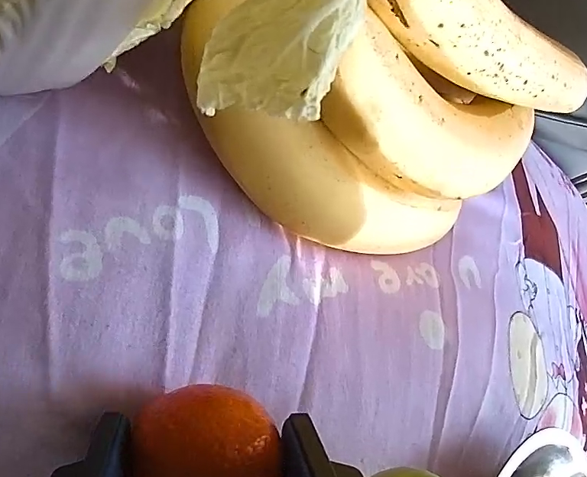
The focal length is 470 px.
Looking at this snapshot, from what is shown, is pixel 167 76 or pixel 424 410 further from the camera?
pixel 424 410

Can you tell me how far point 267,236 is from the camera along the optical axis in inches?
6.41

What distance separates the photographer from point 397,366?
0.589ft

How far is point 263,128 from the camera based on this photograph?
0.448 ft

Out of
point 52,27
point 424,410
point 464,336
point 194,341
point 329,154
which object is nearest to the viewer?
point 52,27

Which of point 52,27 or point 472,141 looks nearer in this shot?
point 52,27

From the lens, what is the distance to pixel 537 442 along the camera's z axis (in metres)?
0.19

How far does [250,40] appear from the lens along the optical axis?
0.08m

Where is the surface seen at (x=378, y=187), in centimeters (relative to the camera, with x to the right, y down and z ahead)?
(3.2, -1.9, 17.1)

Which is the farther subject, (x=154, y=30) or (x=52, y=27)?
(x=154, y=30)

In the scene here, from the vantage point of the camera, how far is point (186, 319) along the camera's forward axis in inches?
5.13

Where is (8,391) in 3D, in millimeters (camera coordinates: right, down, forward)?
(-68, 36, 93)

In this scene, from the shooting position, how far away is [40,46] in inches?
3.43

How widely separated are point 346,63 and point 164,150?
0.207 feet

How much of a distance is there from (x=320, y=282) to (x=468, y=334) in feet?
0.31

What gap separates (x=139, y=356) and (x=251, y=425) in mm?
36

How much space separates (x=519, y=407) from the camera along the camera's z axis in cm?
22.7

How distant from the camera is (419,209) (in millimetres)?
191

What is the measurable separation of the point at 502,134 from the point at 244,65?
143 mm

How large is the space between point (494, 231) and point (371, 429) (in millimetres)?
172

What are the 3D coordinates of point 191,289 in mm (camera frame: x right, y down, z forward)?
(-30, 15, 135)

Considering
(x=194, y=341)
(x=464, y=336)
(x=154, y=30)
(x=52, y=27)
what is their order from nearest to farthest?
(x=52, y=27)
(x=154, y=30)
(x=194, y=341)
(x=464, y=336)

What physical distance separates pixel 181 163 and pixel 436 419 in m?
0.14
